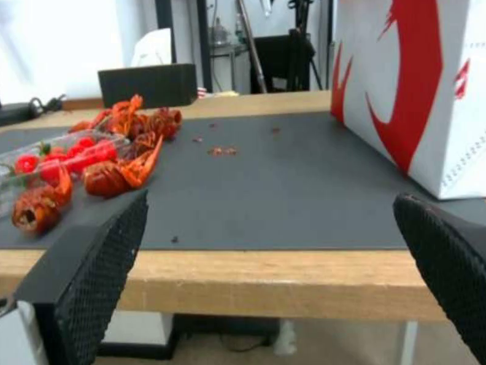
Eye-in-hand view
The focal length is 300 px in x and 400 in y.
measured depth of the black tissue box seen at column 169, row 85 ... 0.754 m
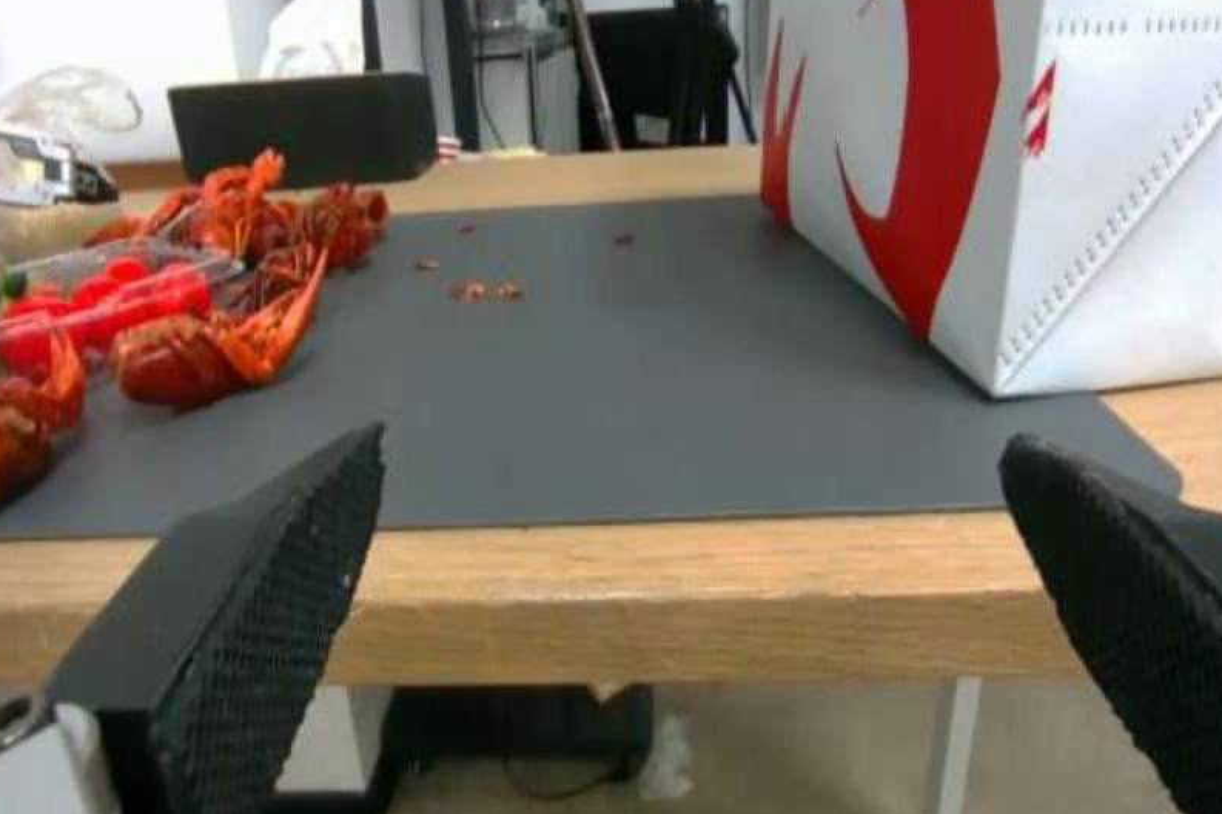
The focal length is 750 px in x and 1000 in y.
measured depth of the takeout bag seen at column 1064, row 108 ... 0.250 m
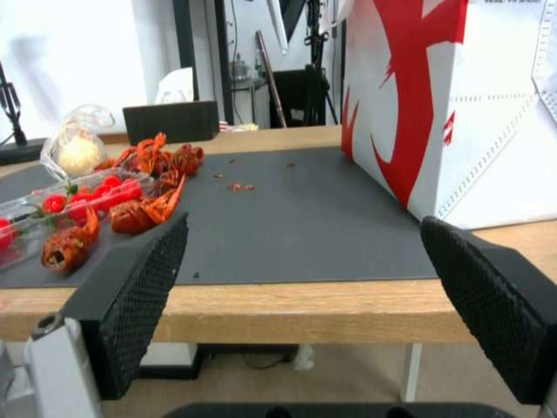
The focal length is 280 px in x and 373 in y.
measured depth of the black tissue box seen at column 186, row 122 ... 0.756 m
